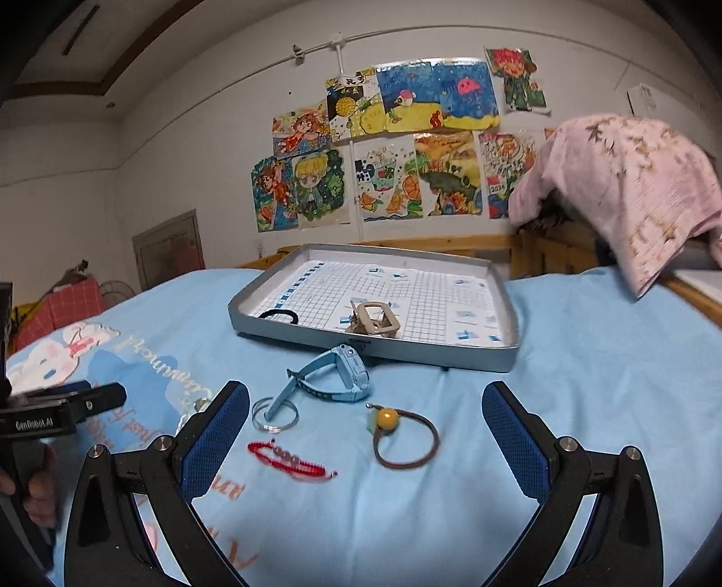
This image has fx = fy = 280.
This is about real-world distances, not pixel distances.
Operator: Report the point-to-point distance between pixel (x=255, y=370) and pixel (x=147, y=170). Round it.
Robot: I'd say 7 ft.
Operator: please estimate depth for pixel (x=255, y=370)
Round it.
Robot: It's roughly 1 ft from the lens.
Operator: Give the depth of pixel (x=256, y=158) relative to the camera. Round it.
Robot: Roughly 4 ft.
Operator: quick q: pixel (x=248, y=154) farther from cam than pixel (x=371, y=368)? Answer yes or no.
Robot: yes
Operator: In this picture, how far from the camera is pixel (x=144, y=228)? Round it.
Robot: About 5 ft from the camera.
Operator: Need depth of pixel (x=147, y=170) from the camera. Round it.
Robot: Around 5 ft.
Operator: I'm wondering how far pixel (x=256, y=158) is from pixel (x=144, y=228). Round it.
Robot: roughly 4 ft
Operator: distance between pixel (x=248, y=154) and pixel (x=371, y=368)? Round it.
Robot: About 5 ft.
